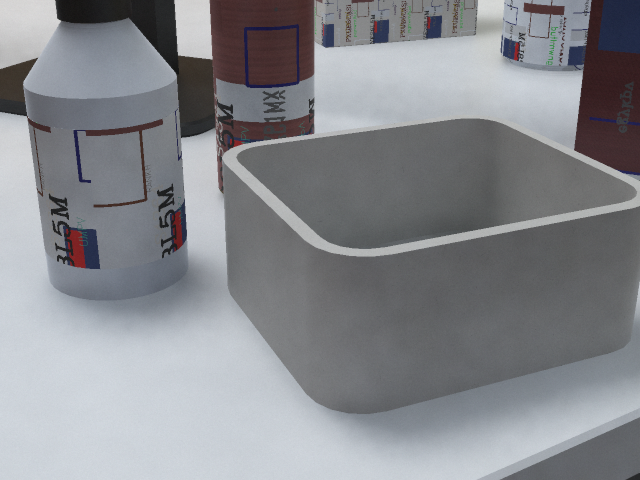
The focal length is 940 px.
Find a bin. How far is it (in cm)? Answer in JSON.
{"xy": [433, 288], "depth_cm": 31.3}
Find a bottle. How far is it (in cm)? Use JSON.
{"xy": [107, 156], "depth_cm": 37.5}
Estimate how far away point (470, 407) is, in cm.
32.8
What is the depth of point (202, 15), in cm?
99.1
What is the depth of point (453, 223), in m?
0.460
